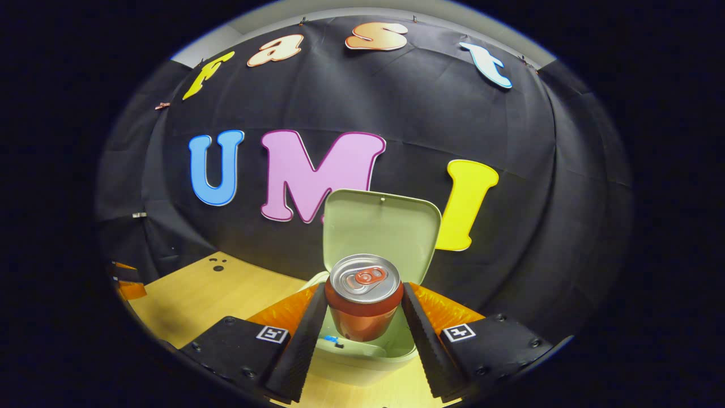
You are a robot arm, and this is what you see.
Does the surface at (503, 182) appear deeper in the image than the surface at (421, 304)?
a: No
b: Yes

b

Nearer to camera: the surface at (296, 322), or the surface at (372, 177)?
a: the surface at (372, 177)
b: the surface at (296, 322)

b

Between the surface at (376, 156) and the surface at (269, 216), which is nearer the lens?
a: the surface at (376, 156)
b: the surface at (269, 216)

a

Depth to the surface at (415, 276), please.
a: 288 mm
b: 440 mm

a

What's the spatial distance between the surface at (372, 177) and the surface at (503, 182)?
a: 385 mm
b: 250 mm
c: 595 mm

a

